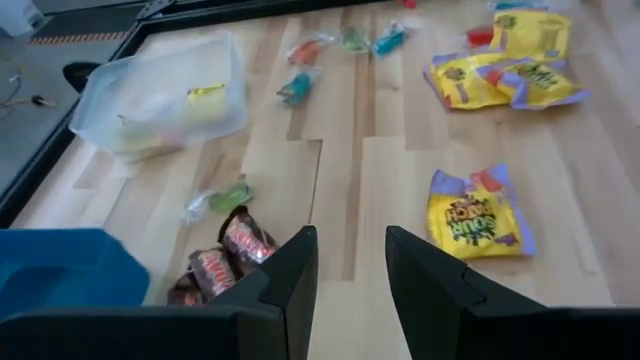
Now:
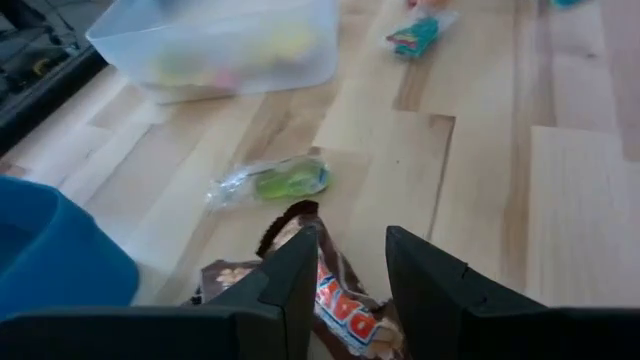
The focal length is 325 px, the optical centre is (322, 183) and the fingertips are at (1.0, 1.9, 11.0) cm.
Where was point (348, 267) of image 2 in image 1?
[268, 235]
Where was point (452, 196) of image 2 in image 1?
[321, 190]
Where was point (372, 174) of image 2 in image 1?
[276, 184]
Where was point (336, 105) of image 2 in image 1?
[251, 144]
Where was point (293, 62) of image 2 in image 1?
[218, 119]
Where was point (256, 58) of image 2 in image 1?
[193, 121]
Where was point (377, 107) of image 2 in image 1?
[276, 141]
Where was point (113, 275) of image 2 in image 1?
[136, 275]
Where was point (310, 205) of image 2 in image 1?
[242, 208]
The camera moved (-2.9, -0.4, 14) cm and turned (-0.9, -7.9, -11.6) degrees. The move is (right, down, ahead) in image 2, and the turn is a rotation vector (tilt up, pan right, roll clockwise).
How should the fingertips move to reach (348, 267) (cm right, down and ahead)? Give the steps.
Match in image 1: (268, 235)
Lens distortion: small
Without the rotation = (268, 235) rotated by (0.9, 7.9, 11.6) degrees = (304, 222)
Disparity in y = 222 − 267 = -45 px
Pixels from centre = 222 − 183 = 39 px
Depth = (focal length × move down − pixels from centre × move ahead) ÷ disparity = (325 × (-0.4) − 39 × 14) ÷ (-45) = (-130 − 546) ÷ (-45) = -676 ÷ (-45) = 15.0 cm
Right of the camera = (x − centre x) × depth ÷ focal length = (348 − 322) × 15.0 ÷ 325 = 1.2 cm
Down from the camera = (y − centre y) × depth ÷ focal length = (267 − 183) × 15.0 ÷ 325 = 3.9 cm
Offset = (right, down, depth) − fingertips = (1.2, 3.9, 15.0) − (1.0, 1.9, 11.0) = (0.2, 2.0, 4.0) cm
Is that point where the fingertips would close? no
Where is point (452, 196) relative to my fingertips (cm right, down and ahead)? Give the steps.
Match in image 1: (321, 190)
Lens distortion: small
Without the rotation = (321, 190) rotated by (0.9, 7.9, 11.6) degrees = (365, 189)
Disparity in x = 365 − 452 = -87 px
Pixels from centre = 365 − 322 = 43 px
Depth = (focal length × move right − pixels from centre × move ahead) ÷ disparity = (325 × (-2.9) − 43 × 14) ÷ (-87) = (-942.5 − 602) ÷ (-87) = -1544.5 ÷ (-87) = 17.8 cm
Right of the camera = (x − centre x) × depth ÷ focal length = (452 − 322) × 17.8 ÷ 325 = 7.1 cm
Down from the camera = (y − centre y) × depth ÷ focal length = (196 − 183) × 17.8 ÷ 325 = 0.7 cm
Offset = (right, down, depth) − fingertips = (7.1, 0.7, 17.8) − (1.0, 1.9, 11.0) = (6.1, -1.2, 6.8) cm
Is that point where the fingertips would close? no
